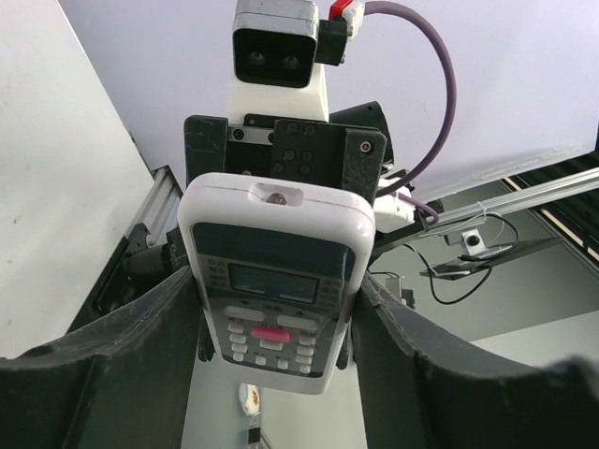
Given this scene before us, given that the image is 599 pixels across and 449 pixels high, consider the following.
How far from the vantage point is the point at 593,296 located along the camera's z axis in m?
2.945

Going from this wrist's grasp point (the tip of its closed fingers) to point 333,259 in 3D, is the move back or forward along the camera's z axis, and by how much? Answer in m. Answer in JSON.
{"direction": "back", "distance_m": 0.030}

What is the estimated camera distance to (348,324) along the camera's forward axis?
0.147 m

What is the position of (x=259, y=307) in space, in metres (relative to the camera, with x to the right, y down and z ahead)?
(-0.014, 0.029, 0.142)

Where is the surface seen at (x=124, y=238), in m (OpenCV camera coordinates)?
(-0.256, 0.020, 0.583)

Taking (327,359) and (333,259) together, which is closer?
(333,259)

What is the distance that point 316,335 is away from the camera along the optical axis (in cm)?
15.2

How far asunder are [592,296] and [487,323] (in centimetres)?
77.3

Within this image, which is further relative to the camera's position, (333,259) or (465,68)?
(465,68)

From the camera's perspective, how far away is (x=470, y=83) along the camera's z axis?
824mm

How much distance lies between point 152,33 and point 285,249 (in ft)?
2.286

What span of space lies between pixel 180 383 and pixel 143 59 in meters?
0.718

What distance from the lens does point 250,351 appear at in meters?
0.164

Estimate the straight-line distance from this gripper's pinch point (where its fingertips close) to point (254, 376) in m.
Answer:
0.059

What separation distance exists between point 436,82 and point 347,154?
0.686 meters

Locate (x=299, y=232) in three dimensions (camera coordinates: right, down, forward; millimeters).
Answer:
(0, 2, 114)

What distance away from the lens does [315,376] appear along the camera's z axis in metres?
0.173

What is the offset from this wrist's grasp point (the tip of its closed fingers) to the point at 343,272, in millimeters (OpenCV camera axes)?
(21, -4, -26)

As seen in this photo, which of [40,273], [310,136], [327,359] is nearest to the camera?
[327,359]

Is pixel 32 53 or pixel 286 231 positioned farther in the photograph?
pixel 32 53

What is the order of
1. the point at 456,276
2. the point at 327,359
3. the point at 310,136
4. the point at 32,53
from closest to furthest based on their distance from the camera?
the point at 327,359
the point at 310,136
the point at 32,53
the point at 456,276

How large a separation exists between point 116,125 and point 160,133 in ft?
0.395

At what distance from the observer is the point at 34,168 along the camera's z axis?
1.442 ft

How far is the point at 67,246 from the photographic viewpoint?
458 mm

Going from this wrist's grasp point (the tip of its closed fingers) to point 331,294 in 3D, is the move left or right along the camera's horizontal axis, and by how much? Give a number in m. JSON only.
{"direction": "right", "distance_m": 0.018}

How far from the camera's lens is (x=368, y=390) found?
0.360ft

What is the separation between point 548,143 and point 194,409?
921 mm
